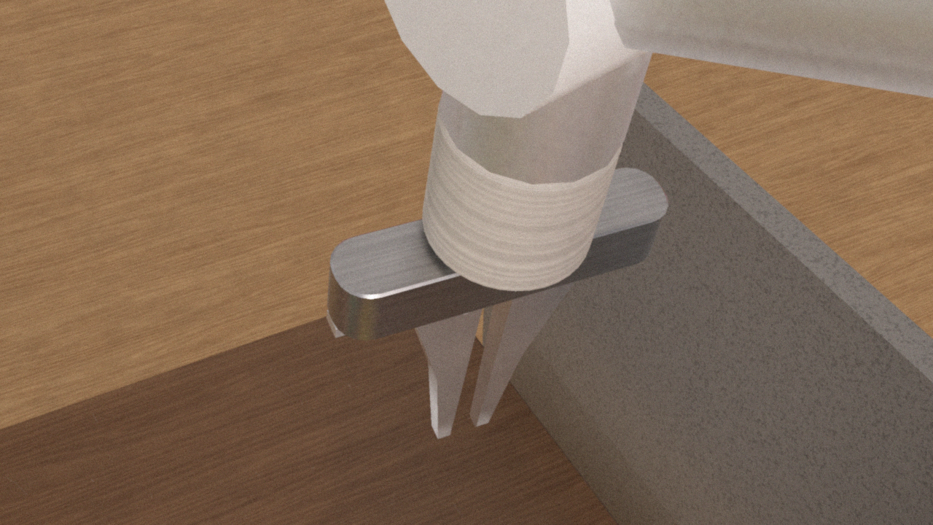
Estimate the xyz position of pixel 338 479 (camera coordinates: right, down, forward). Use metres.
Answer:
(-0.082, 0.140, 0.830)

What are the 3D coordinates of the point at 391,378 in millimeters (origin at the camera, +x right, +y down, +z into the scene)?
(-52, 81, 897)

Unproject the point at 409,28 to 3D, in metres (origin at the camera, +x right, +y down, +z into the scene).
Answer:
(-0.015, -0.063, 0.349)

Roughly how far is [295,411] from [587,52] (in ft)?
1.969

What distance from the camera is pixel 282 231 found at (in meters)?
2.371

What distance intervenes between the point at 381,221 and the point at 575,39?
210.4cm

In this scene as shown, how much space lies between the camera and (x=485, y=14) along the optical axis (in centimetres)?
32.0

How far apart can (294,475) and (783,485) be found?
0.310 metres

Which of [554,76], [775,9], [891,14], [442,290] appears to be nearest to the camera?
[891,14]

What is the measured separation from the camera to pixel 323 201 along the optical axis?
7.999ft

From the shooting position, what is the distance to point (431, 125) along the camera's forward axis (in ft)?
8.619

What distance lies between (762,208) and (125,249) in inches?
71.83

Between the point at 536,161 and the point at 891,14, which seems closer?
the point at 891,14

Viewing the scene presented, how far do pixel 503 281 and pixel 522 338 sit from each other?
3.31 inches

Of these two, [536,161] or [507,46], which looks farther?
[536,161]

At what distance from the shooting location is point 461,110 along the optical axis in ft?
1.223

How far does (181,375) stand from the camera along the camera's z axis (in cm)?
89.6

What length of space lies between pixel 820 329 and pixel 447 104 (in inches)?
13.01

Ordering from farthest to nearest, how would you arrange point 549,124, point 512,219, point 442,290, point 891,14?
1. point 442,290
2. point 512,219
3. point 549,124
4. point 891,14

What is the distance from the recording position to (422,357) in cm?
91.3

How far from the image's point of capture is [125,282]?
2.261 m

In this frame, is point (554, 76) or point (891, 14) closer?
point (891, 14)

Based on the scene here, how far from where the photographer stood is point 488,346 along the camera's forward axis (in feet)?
1.652
